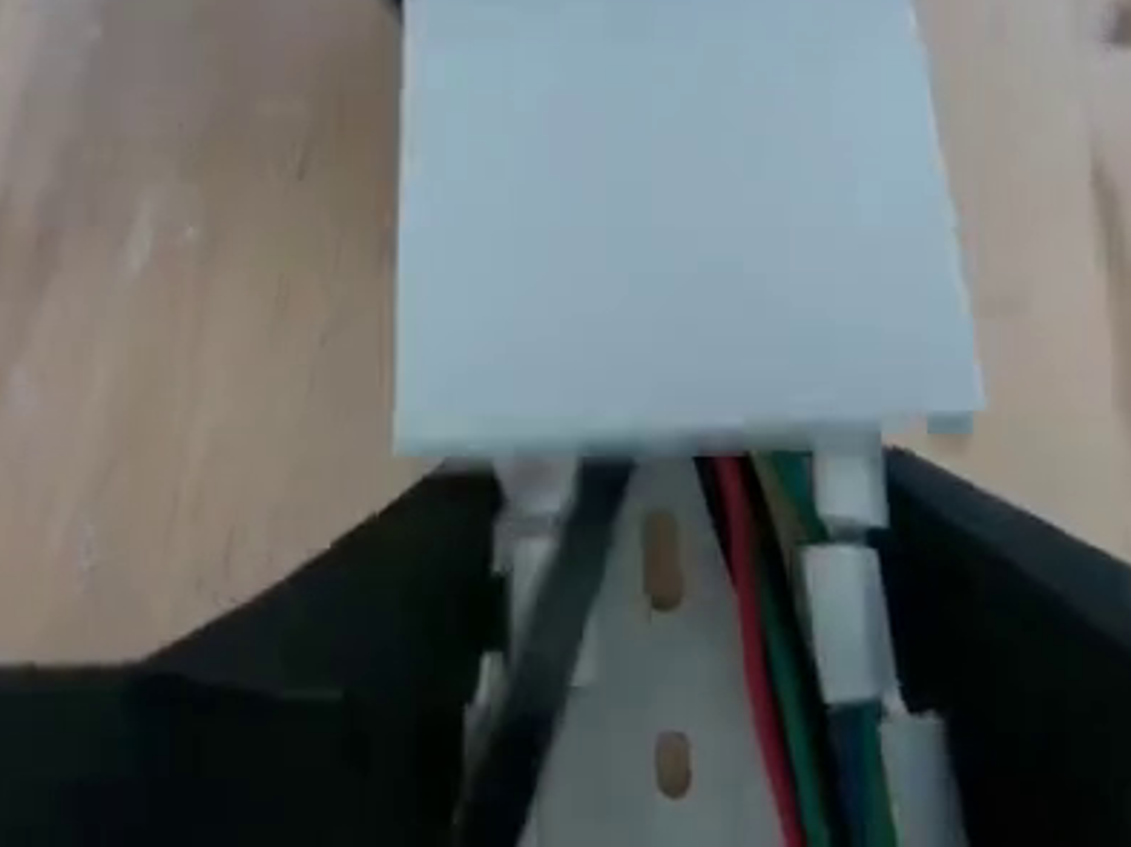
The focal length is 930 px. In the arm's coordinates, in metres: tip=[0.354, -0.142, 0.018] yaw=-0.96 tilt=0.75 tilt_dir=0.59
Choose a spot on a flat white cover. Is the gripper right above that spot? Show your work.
Flat white cover: at (661, 130)
Spot straight below the gripper: (653, 505)
Error right in the image ≈ -0.002 m
Error up in the image ≈ 0.026 m
Image right, in the arm's axes = (cos(yaw), sin(yaw)) = (cos(-0.96), sin(-0.96)) = (0.574, -0.819)
Image up, in the arm's axes = (-sin(yaw), cos(yaw)) = (0.819, 0.574)
Move = error right × image right + error up × image up = -0.002 × (0.574, -0.819) + 0.026 × (0.819, 0.574) = (0.020, 0.017) m
New position = tip + move = (0.354, -0.142) + (0.020, 0.017) = (0.374, -0.125) m
Length of the move = √(0.020² + 0.017²) = 0.026 m
Lined up (within 0.02 m)? 0.026 ≥ 0.02, so no
